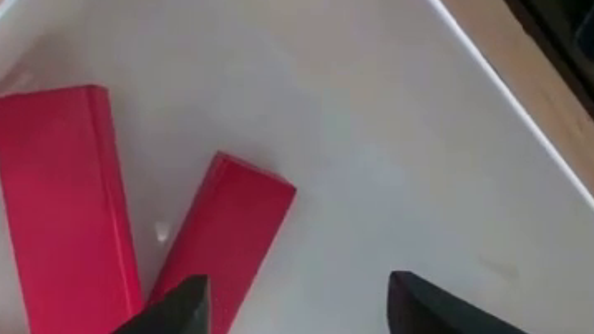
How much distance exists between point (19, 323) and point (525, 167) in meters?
0.163

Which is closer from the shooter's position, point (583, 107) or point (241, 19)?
point (241, 19)

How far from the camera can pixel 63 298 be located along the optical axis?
147mm

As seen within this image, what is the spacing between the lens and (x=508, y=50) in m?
0.205

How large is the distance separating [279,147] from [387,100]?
40 mm

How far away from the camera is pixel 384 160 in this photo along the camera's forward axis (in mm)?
194

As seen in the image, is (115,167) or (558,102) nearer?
(115,167)

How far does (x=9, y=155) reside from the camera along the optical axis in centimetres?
13.8

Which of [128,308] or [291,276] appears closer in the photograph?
[128,308]

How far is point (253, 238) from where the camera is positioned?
6.82 inches

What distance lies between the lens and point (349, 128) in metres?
0.188

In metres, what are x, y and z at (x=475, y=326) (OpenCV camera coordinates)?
(0.026, 0.024, 0.080)

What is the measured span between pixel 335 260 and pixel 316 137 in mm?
45

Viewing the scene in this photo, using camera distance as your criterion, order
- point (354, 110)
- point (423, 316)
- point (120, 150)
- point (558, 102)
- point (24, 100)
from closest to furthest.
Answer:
point (423, 316) < point (24, 100) < point (120, 150) < point (354, 110) < point (558, 102)

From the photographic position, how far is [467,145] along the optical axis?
0.174 metres

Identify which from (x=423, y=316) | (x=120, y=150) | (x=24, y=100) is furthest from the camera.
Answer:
(x=120, y=150)

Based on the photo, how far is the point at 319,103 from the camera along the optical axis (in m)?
0.183

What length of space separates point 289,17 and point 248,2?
1.4cm

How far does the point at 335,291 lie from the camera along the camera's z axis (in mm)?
197

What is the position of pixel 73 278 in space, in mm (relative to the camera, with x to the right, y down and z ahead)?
(-63, 31, 146)

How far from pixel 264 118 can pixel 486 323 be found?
11.1 centimetres

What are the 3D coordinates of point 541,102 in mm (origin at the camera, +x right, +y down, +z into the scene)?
(93, -24, 215)

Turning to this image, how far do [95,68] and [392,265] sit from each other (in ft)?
0.407
